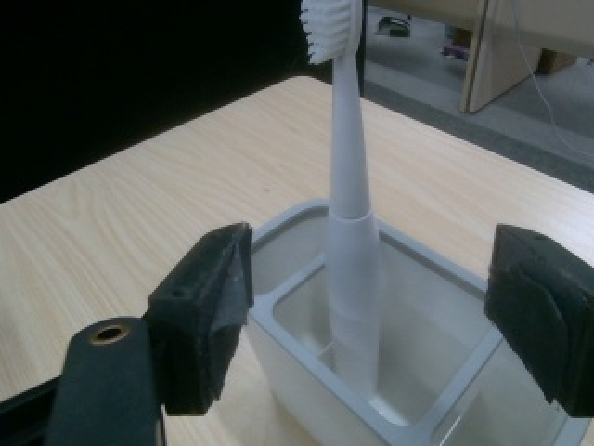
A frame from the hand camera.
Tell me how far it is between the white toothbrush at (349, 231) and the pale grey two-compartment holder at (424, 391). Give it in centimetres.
14.3 cm
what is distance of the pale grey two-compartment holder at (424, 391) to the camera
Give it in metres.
0.236 m
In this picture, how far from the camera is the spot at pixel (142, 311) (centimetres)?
31.0 cm
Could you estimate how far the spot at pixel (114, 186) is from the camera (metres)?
0.426 m
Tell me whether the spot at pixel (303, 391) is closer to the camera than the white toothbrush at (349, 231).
Nope
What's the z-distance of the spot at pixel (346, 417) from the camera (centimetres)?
14.3 cm
